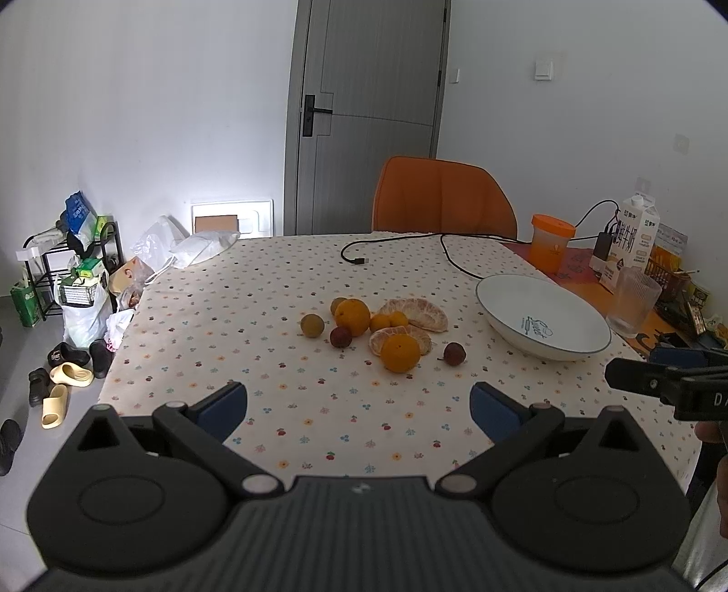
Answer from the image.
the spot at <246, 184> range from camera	1.68 metres
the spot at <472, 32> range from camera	1.33 metres
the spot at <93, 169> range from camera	1.31 metres
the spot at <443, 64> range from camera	1.63 metres
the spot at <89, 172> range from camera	1.31 metres
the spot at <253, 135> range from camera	1.56 metres
